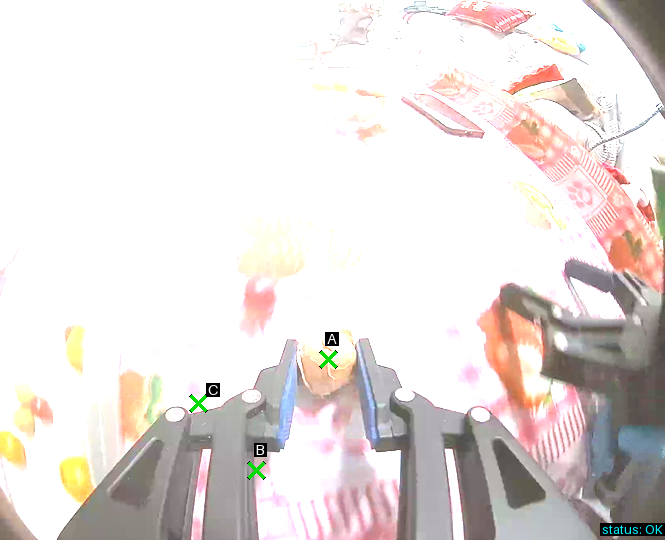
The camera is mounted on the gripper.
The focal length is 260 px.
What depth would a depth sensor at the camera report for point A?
0.099 metres
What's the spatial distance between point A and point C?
0.077 metres
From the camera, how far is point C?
0.112 metres
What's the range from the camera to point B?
0.095 metres
